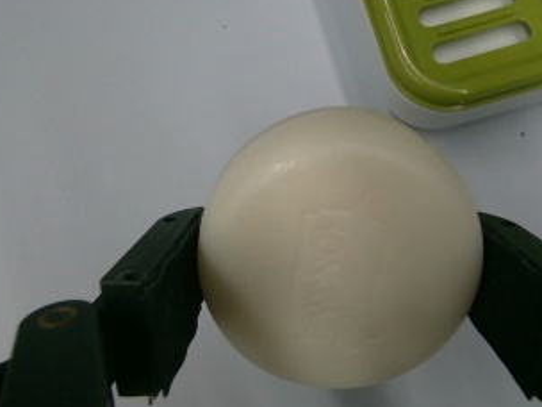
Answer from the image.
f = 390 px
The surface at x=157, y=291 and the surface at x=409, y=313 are 4.8 cm apart.
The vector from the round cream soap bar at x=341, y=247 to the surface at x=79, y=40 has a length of 17.2 cm.
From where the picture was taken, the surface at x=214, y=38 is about 17.7 cm away.
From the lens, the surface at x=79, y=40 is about 18.4 cm away.
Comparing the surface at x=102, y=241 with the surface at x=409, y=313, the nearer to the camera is the surface at x=409, y=313.
